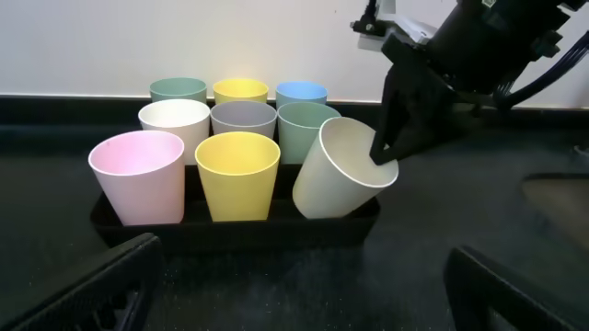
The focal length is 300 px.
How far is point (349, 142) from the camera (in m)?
0.271
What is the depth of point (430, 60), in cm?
19.9
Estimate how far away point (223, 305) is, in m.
0.236
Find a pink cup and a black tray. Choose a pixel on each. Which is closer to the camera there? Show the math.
Pink cup: at (138, 176), depth ~ 23.4 cm
Black tray: at (235, 230), depth ~ 26.4 cm
Depths: 23.4 < 26.4
Closer: pink cup
